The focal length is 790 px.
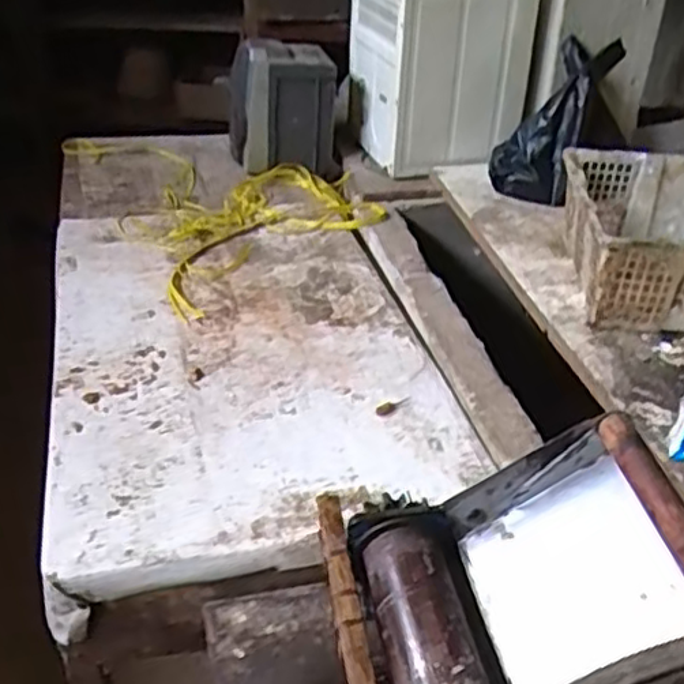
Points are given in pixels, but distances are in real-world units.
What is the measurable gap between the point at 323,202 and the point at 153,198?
1.134 feet

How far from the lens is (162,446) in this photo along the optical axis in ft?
3.29

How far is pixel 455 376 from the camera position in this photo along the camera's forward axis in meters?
1.15

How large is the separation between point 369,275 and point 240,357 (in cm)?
32.6

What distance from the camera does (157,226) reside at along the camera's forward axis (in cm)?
151.7

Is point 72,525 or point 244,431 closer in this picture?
point 72,525

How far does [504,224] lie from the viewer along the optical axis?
1.50 metres

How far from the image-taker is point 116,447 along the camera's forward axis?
0.99 m

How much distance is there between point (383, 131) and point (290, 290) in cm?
52.3

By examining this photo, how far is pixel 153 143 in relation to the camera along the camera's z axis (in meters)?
1.87

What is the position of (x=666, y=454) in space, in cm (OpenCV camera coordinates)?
(40.6, 14.1, 98.0)

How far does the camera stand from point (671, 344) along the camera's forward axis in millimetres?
1185

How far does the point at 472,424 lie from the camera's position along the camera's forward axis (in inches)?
42.59

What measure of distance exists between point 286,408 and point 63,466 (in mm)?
295

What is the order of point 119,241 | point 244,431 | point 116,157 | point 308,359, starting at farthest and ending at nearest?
point 116,157
point 119,241
point 308,359
point 244,431

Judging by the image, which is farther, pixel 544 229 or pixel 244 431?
pixel 544 229

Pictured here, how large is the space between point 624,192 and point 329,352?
0.64 meters

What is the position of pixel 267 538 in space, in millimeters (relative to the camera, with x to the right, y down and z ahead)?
(-83, 221, 887)

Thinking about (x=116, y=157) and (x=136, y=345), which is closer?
(x=136, y=345)

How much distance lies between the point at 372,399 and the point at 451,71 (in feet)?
2.67

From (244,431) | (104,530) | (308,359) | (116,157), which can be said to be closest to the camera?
(104,530)

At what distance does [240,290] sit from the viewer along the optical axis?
1345mm

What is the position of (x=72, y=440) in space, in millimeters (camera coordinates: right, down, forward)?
(-343, 126, 1010)
